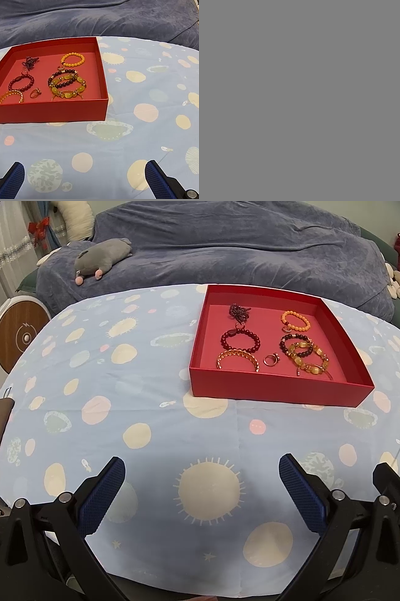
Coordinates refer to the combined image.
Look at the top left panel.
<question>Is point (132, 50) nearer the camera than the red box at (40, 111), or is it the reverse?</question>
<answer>The red box at (40, 111).</answer>
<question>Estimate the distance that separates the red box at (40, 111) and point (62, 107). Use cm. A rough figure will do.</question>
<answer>4 centimetres.</answer>
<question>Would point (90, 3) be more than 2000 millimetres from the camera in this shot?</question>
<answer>No.</answer>
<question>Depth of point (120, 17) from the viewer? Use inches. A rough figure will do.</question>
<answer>36 inches.</answer>
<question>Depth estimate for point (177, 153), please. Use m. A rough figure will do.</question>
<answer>0.21 metres.</answer>
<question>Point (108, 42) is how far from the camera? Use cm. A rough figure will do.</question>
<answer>47 centimetres.</answer>
